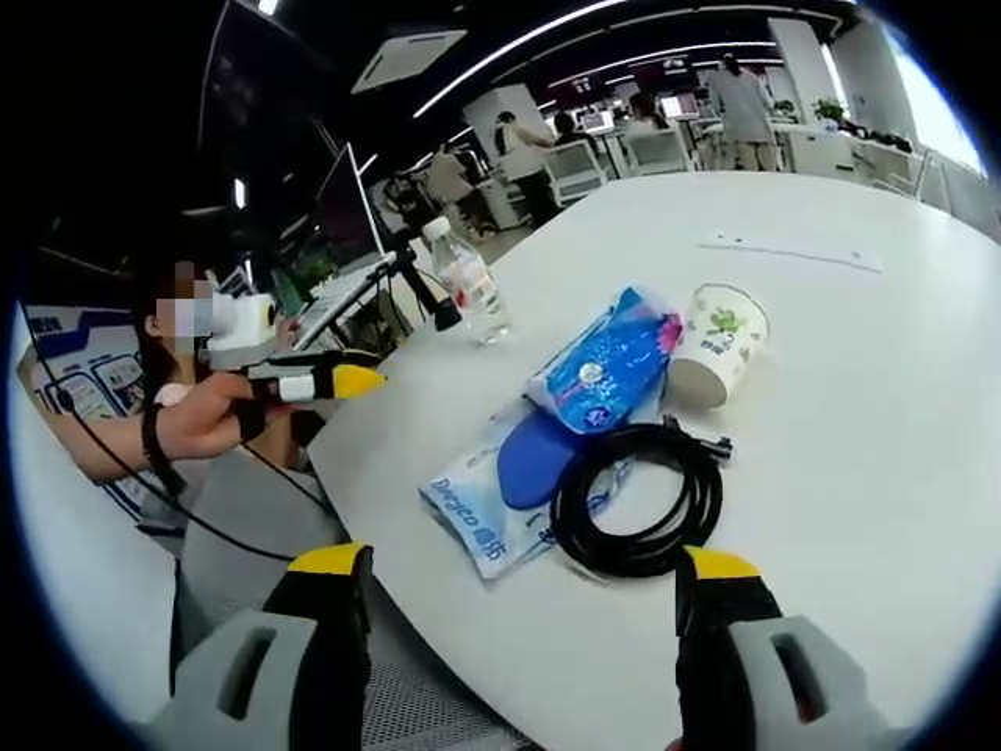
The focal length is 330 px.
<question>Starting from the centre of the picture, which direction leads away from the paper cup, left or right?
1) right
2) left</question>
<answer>2) left</answer>
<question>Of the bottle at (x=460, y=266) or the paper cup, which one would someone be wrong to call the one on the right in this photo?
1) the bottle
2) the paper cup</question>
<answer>1) the bottle</answer>
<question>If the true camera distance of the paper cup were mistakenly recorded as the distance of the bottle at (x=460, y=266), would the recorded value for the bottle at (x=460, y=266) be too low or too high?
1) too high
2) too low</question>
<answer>2) too low</answer>
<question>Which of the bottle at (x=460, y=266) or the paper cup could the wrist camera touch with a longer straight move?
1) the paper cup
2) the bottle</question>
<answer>2) the bottle</answer>
